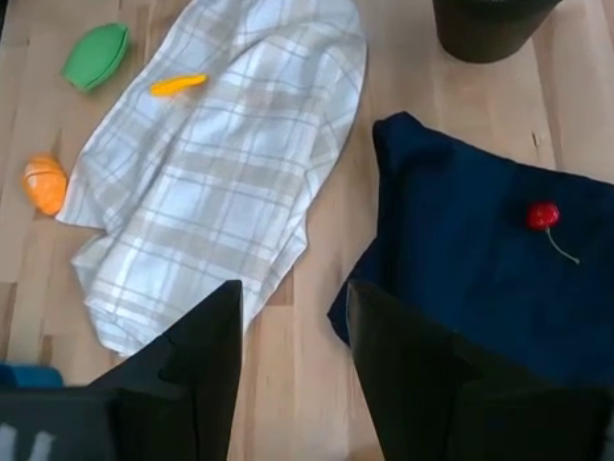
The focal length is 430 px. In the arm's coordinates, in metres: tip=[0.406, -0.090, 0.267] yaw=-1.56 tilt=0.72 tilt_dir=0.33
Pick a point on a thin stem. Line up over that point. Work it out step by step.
Thin stem: pixel (561, 251)
Where the gripper would land: (360, 343)
Offset right in the picture ~ 0.159 m
Offset up in the picture ~ 0.066 m
Picture right, in the arm's axes = (cos(yaw), sin(yaw)) = (cos(-1.56), sin(-1.56)) = (0.011, -1.000)
Picture up, in the arm's axes = (-sin(yaw), cos(yaw)) = (1.000, 0.011)
Move = offset right * picture right + offset up * picture up = 0.159 * (0.011, -1.000) + 0.066 * (1.000, 0.011) = (0.068, -0.158) m
Target = tip + move = (0.406, -0.090) + (0.068, -0.158) = (0.474, -0.248) m
Distance to move = sqrt(0.068**2 + (-0.158)**2) = 0.172 m
Lined up before moving (within 0.02 m)? 0.172 >= 0.02, so no
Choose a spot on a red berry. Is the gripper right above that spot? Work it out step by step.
Red berry: pixel (544, 214)
Where the gripper would land: (360, 343)
Offset right in the picture ~ 0.147 m
Offset up in the picture ~ 0.092 m
Picture right, in the arm's axes = (cos(yaw), sin(yaw)) = (cos(-1.56), sin(-1.56)) = (0.011, -1.000)
Picture up, in the arm's axes = (-sin(yaw), cos(yaw)) = (1.000, 0.011)
Move = offset right * picture right + offset up * picture up = 0.147 * (0.011, -1.000) + 0.092 * (1.000, 0.011) = (0.094, -0.146) m
Target = tip + move = (0.406, -0.090) + (0.094, -0.146) = (0.500, -0.236) m
Distance to move = sqrt(0.094**2 + (-0.146)**2) = 0.174 m
Lined up (within 0.02 m)? 0.174 >= 0.02, so no
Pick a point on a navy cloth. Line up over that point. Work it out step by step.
Navy cloth: pixel (556, 313)
Where the gripper would land: (360, 343)
Offset right in the picture ~ 0.147 m
Offset up in the picture ~ 0.019 m
Picture right, in the arm's axes = (cos(yaw), sin(yaw)) = (cos(-1.56), sin(-1.56)) = (0.011, -1.000)
Picture up, in the arm's axes = (-sin(yaw), cos(yaw)) = (1.000, 0.011)
Move = offset right * picture right + offset up * picture up = 0.147 * (0.011, -1.000) + 0.019 * (1.000, 0.011) = (0.021, -0.147) m
Target = tip + move = (0.406, -0.090) + (0.021, -0.147) = (0.427, -0.237) m
Distance to move = sqrt(0.021**2 + (-0.147)**2) = 0.148 m
Lined up before moving (within 0.02 m)? 0.148 >= 0.02, so no
